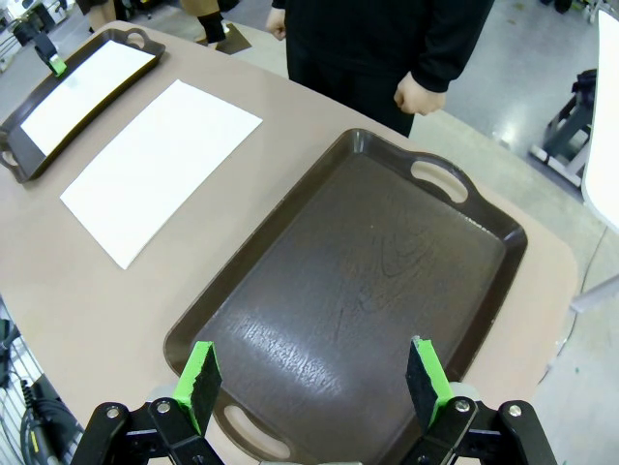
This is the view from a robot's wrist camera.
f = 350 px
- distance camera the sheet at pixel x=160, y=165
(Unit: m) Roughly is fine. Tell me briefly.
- Depth: 0.48 m.
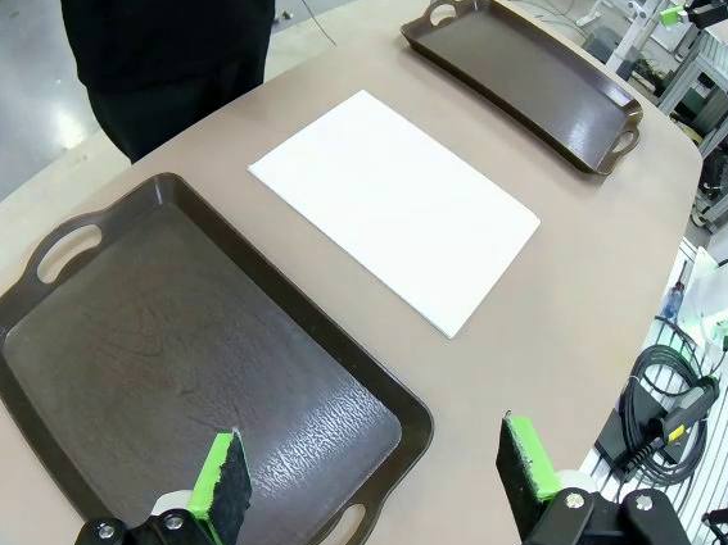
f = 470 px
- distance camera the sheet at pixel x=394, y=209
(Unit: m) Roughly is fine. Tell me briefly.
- Depth: 0.53 m.
